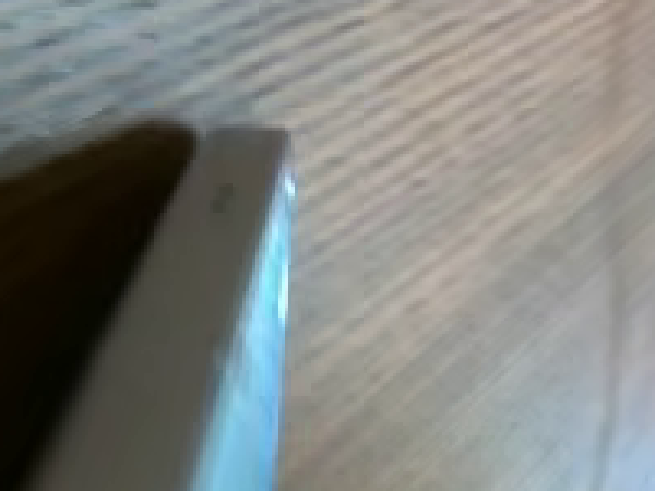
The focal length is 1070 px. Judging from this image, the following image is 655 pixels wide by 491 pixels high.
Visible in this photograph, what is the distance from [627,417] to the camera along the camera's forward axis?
0.274m

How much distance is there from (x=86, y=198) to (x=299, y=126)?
0.099ft

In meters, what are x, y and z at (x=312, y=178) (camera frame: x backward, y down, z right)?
(-0.113, -0.007, -0.002)

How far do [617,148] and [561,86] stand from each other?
0.119 feet

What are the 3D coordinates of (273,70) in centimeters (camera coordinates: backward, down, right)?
(-10.1, -1.6, -0.5)

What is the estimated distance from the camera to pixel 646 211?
229 mm

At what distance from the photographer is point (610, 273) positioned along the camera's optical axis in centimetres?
22.1

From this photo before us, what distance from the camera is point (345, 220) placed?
121 millimetres

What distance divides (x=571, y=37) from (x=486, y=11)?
0.031 meters

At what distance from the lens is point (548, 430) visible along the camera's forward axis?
0.715 feet

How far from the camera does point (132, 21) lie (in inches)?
3.24

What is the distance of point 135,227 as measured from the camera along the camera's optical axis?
8.9cm

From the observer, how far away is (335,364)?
0.427 ft

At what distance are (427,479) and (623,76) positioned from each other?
76mm

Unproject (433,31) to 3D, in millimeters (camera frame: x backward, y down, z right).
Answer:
(-126, -25, 12)

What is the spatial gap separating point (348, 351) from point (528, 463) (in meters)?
0.095

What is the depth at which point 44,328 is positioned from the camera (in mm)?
83
